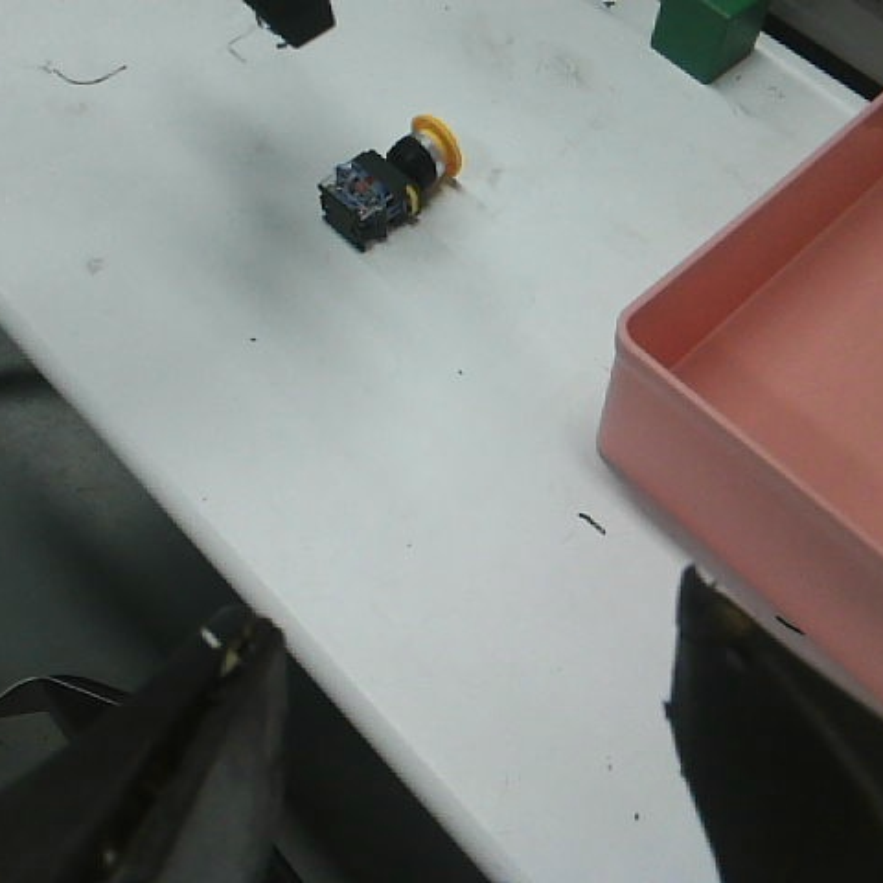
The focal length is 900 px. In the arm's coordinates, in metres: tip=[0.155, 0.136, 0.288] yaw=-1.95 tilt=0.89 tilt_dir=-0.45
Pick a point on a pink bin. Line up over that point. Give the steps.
Pink bin: at (867, 387)
Where the gripper would land: (419, 863)
Error right in the image: about 0.228 m
Error up in the image: about 0.219 m
Image right, in the arm's axes = (cos(yaw), sin(yaw)) = (cos(-1.95), sin(-1.95)) = (-0.370, -0.929)
Image up, in the arm's axes = (-sin(yaw), cos(yaw)) = (0.929, -0.370)
Move = error right * image right + error up * image up = 0.228 * (-0.370, -0.929) + 0.219 * (0.929, -0.370) = (0.119, -0.293) m
New position = tip + move = (0.155, 0.136) + (0.119, -0.293) = (0.274, -0.157) m
Distance to move = sqrt(0.119^2 + (-0.293)^2) = 0.316 m
Already lined up (within 0.02 m)? 0.316 >= 0.02, so no
